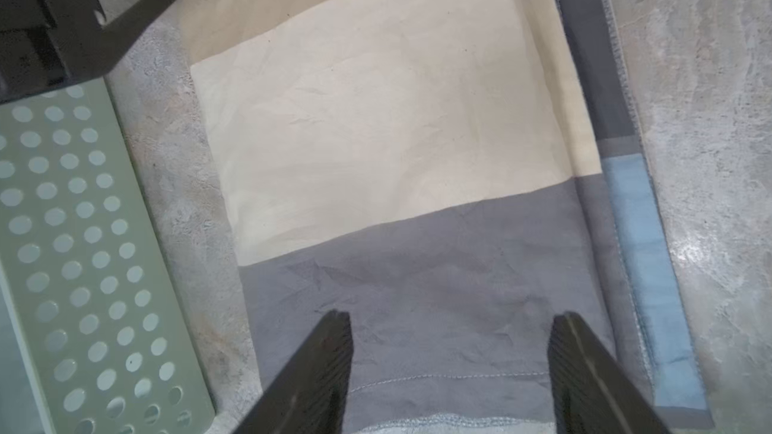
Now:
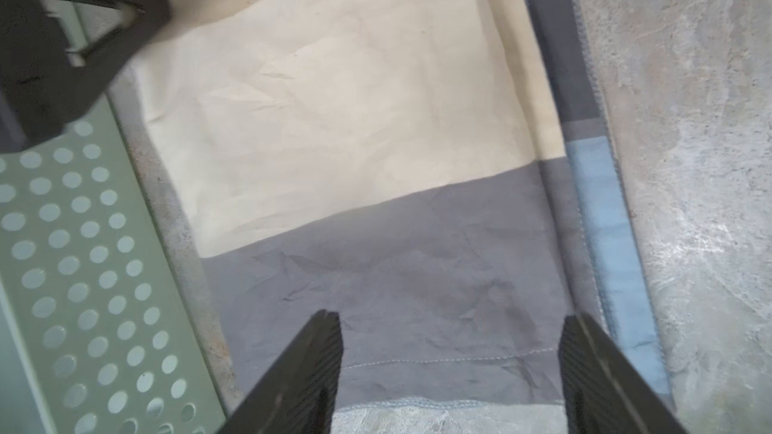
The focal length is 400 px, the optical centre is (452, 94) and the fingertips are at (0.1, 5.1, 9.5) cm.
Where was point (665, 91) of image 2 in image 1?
[639, 78]
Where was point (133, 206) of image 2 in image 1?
[127, 189]
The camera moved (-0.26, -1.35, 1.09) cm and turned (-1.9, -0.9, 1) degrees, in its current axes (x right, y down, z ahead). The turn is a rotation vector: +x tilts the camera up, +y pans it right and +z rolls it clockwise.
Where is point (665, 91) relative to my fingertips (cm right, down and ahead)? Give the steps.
In image 1: (639, 78)
Lens distortion: small
Corrected for the turn = (639, 78) rotated by (1.9, 0.9, -1) degrees = (647, 61)
Disparity in y = 61 - 91 = -30 px
Pixels from centre = 61 - 94 = -33 px
Depth = (focal length * move down - pixels from centre * move ahead) / disparity = (400 * (-1.35) - (-33) * 1.09) / (-30) = (-540 - (-35.97)) / (-30) = -504.03 / (-30) = 16.8 cm
Right of the camera = (x - centre x) * depth / focal length = (665 - 452) * 16.8 / 400 = 8.9 cm
Down from the camera = (y - centre y) * depth / focal length = (91 - 94) * 16.8 / 400 = -0.1 cm
Offset = (right, down, depth) - fingertips = (8.9, -0.1, 16.8) - (0.1, 5.1, 9.5) = (8.8, -5.2, 7.3) cm
Is that point where the fingertips would close? no
